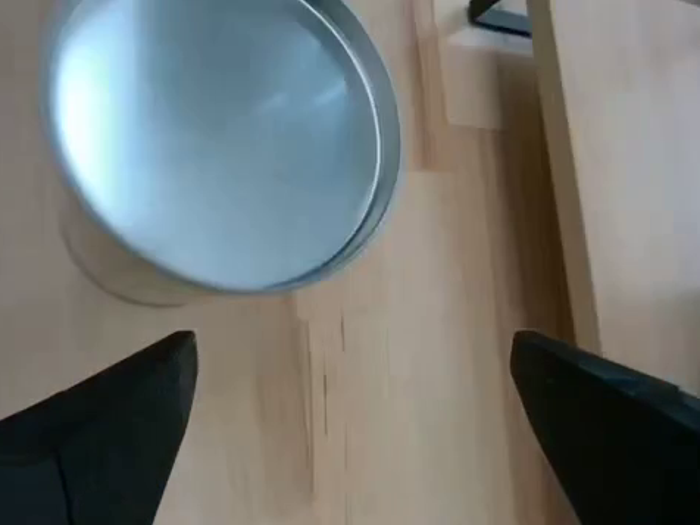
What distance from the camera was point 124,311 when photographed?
0.159 meters

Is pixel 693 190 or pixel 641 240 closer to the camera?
pixel 641 240

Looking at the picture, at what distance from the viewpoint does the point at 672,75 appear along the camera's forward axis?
0.901 ft

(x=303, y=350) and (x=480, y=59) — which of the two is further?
(x=480, y=59)

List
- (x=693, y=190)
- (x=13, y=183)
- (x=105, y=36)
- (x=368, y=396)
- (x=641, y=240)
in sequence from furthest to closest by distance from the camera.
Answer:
(x=693, y=190) → (x=641, y=240) → (x=368, y=396) → (x=13, y=183) → (x=105, y=36)

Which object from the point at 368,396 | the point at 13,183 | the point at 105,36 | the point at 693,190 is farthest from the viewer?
the point at 693,190

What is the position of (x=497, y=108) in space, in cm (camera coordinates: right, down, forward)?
(8.0, -8.4, 26.6)

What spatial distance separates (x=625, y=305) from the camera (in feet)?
0.762

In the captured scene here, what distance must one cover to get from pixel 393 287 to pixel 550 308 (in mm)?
106

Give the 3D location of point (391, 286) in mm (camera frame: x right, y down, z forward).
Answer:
(19, 11, 218)

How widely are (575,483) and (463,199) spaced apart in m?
0.175

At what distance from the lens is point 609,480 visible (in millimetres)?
80

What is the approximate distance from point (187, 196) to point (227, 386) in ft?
0.294

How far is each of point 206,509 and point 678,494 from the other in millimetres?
150

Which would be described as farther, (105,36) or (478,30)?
(478,30)

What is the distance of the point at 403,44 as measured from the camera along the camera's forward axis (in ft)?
0.776

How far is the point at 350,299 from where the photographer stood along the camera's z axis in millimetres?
206

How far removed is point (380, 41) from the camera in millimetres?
229

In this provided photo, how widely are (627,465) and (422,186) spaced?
172 mm

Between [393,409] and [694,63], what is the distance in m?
0.267

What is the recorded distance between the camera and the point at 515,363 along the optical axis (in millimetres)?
110

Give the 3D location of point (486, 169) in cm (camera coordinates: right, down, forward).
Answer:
(7.1, -4.9, 25.6)

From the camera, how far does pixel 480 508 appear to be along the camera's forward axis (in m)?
0.231
